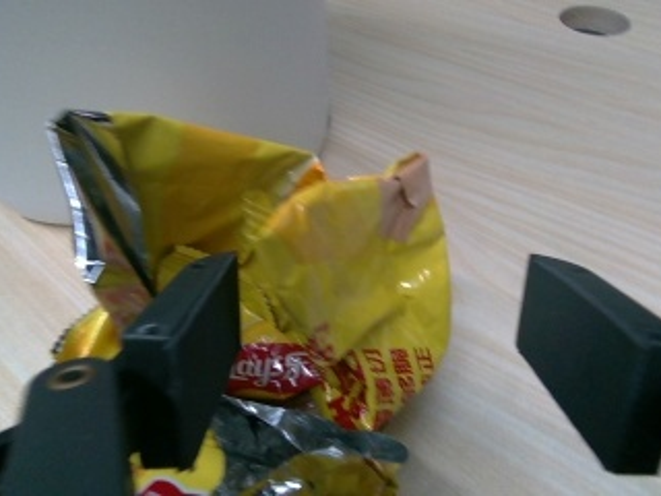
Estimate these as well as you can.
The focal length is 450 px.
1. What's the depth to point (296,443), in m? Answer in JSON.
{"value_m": 0.099}
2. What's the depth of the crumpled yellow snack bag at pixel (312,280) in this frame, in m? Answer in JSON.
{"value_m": 0.120}
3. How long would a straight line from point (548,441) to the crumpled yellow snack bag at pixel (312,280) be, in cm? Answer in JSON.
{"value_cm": 10.1}
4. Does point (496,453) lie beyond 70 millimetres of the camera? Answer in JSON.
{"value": true}
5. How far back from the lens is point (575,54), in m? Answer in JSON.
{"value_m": 0.301}
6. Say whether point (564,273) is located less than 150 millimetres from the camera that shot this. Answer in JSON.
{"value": true}
